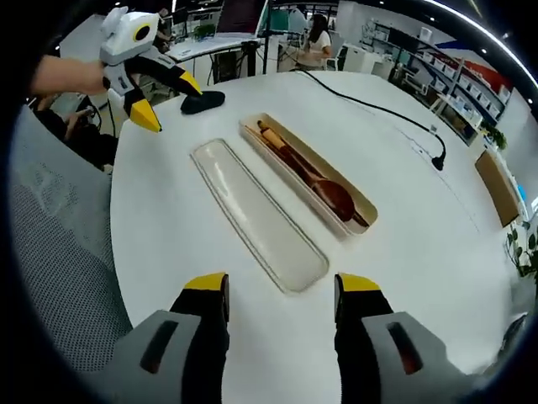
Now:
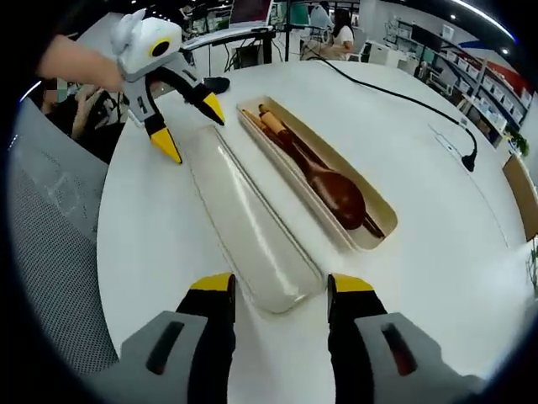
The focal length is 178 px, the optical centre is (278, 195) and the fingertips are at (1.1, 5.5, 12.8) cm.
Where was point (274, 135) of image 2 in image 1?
[276, 150]
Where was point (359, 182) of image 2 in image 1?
[347, 186]
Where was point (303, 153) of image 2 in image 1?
[302, 164]
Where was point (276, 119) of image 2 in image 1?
[277, 135]
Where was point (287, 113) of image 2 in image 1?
[284, 130]
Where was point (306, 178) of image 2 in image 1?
[306, 183]
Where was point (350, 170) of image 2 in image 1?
[341, 178]
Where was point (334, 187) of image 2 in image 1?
[330, 191]
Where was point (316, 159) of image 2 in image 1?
[313, 170]
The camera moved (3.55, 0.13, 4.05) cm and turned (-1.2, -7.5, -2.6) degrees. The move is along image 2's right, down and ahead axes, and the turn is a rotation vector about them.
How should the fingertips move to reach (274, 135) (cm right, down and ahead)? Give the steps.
Match in image 1: (276, 150)
Lens distortion: small
Without the rotation = (276, 150) rotated by (1.2, 7.5, 2.6) degrees = (302, 146)
Parallax in x = 302 - 274 = 28 px
Pixels from centre = 302 - 278 = 24 px
Depth = (focal length * move right - pixels from centre * move ahead) / parallax = (178 * 3.55 - 24 * 4.05) / 28 = (631.9 - 97.2) / 28 = 534.7 / 28 = 19.1 cm
Right of the camera ≈ -0.5 cm
Down from the camera ≈ -6.7 cm
From the fingertips = (right, down, depth) - fingertips = (-0.5, -6.7, 19.1) - (1.1, 5.5, 12.8) = (-1.6, -12.2, 6.3) cm
Would the fingertips close on that exact spot? no
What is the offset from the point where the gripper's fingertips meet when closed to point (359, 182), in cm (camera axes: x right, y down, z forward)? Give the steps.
Match in image 1: (347, 186)
Lens distortion: small
Without the rotation = (347, 186) rotated by (1.2, 7.5, 2.6) degrees = (376, 185)
Parallax in x = 376 - 359 = 17 px
Pixels from centre = 376 - 278 = 98 px
Depth = (focal length * move right - pixels from centre * move ahead) / parallax = (178 * 3.55 - 98 * 4.05) / 17 = (631.9 - 396.9) / 17 = 235 / 17 = 13.8 cm
Right of the camera ≈ 6.7 cm
Down from the camera ≈ -1.1 cm
From the fingertips = (right, down, depth) - fingertips = (6.7, -1.1, 13.8) - (1.1, 5.5, 12.8) = (5.6, -6.6, 1.0) cm
Would the fingertips close on that exact spot? no
